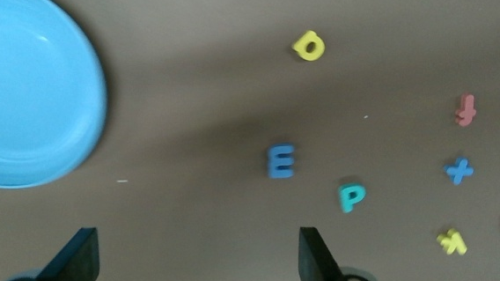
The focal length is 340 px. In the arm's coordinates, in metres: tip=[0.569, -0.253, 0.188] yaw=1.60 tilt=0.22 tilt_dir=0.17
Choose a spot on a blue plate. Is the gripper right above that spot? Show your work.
Blue plate: at (16, 80)
Where the gripper would land: (204, 111)
Offset right in the picture ≈ -0.177 m
Offset up in the picture ≈ 0.039 m
Picture right, in the arm's axes = (cos(yaw), sin(yaw)) = (cos(1.60), sin(1.60)) = (-0.029, 1.000)
Picture up, in the arm's axes = (-sin(yaw), cos(yaw)) = (-1.000, -0.029)
Move = offset right · picture right + offset up · picture up = -0.177 · (-0.029, 1.000) + 0.039 · (-1.000, -0.029) = (-0.034, -0.178) m
Goal = tip + move = (0.569, -0.253) + (-0.034, -0.178) = (0.535, -0.431) m
Distance to move = √((-0.034)² + (-0.178)²) = 0.181 m
Lined up (within 0.02 m)? 0.181 ≥ 0.02, so no
